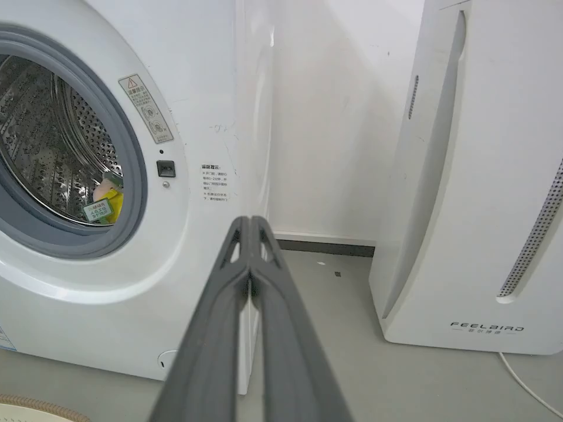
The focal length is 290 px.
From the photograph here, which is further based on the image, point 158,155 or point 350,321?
point 350,321

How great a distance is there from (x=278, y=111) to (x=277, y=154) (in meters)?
0.123

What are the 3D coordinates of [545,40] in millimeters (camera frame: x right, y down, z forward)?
(340, -220, 392)

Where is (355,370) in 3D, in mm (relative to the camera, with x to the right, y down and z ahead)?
(159, 349, 653)

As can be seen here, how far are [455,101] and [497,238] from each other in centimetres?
24.8

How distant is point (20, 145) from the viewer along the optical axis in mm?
488

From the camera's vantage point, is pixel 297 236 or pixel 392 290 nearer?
pixel 392 290

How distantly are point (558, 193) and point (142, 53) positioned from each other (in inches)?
24.50

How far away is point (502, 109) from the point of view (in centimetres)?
43.5

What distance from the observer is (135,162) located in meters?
0.349

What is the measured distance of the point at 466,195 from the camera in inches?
19.50

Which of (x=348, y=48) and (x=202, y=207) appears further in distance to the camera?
(x=348, y=48)

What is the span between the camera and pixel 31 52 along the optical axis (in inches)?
11.28

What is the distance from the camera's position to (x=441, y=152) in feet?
1.659

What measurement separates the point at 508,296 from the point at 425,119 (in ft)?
1.287

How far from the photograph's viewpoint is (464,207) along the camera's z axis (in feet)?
1.657

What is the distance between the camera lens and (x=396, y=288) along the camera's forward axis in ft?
2.168

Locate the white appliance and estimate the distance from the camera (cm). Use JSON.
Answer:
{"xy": [487, 175], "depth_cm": 47.8}
